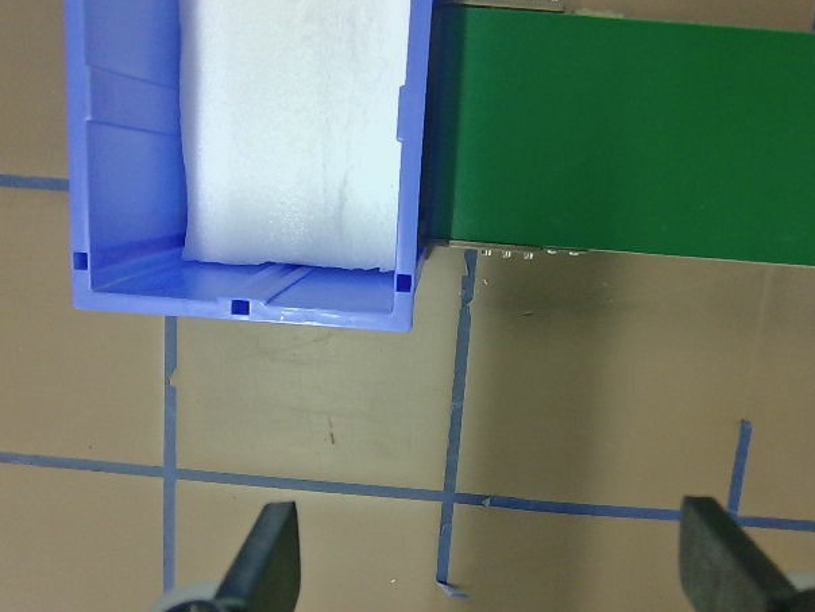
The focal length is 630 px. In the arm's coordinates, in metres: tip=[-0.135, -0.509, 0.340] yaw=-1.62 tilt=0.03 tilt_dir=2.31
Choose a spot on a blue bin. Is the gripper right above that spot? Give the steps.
Blue bin: at (127, 179)
Going straight down, the gripper lands at: (462, 304)
Gap right in the picture: about -0.212 m
Gap up in the picture: about 0.101 m
Picture right, in the arm's axes = (cos(yaw), sin(yaw)) = (cos(-1.62), sin(-1.62)) = (-0.049, -0.999)
Picture up, in the arm's axes = (-sin(yaw), cos(yaw)) = (0.999, -0.049)
Move = gap right * picture right + gap up * picture up = -0.212 * (-0.049, -0.999) + 0.101 * (0.999, -0.049) = (0.111, 0.207) m
New position = tip + move = (-0.135, -0.509) + (0.111, 0.207) = (-0.024, -0.302) m
Length of the move = sqrt(0.111^2 + 0.207^2) = 0.235 m
Lined up (within 0.02 m)? 0.235 >= 0.02, so no
